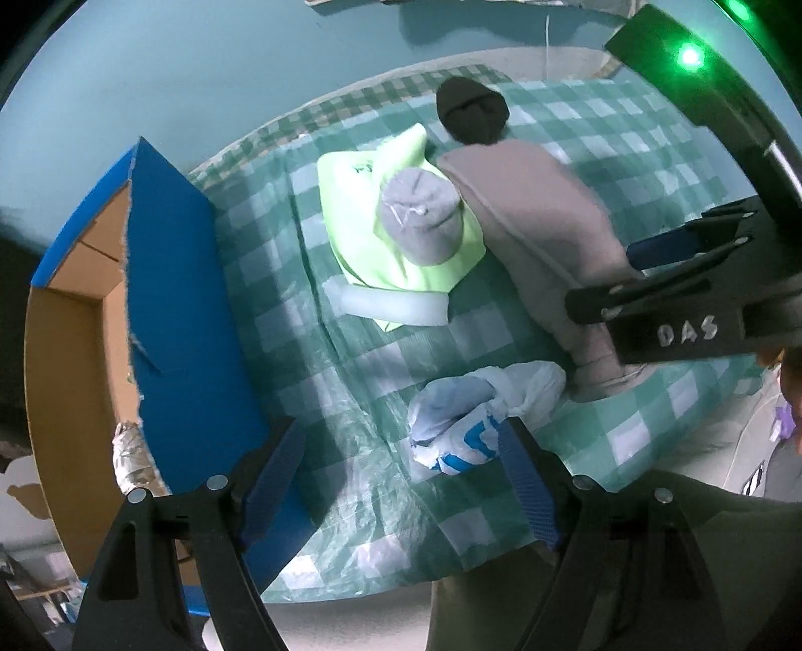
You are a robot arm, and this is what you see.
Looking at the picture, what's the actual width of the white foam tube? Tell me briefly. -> About 2.0 cm, judging by the image.
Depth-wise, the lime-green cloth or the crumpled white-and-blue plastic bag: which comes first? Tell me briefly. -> The crumpled white-and-blue plastic bag sits closer.
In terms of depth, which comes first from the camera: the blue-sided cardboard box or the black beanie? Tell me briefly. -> The blue-sided cardboard box sits closer.
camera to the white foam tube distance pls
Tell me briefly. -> 19.1 cm or so.
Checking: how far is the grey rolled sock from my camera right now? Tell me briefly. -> 16.8 cm or so.
